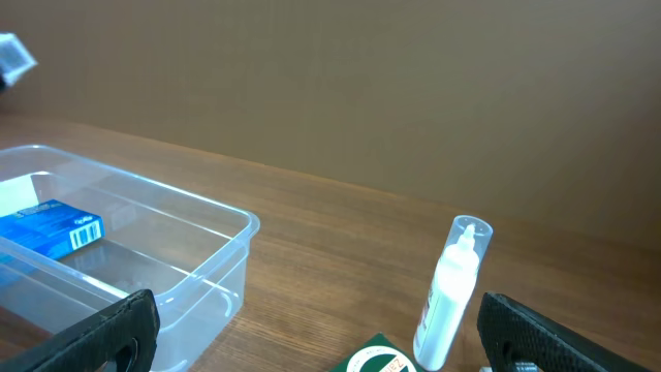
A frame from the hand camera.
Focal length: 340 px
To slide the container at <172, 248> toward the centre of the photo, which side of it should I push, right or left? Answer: left
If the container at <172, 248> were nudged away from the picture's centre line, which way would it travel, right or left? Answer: left
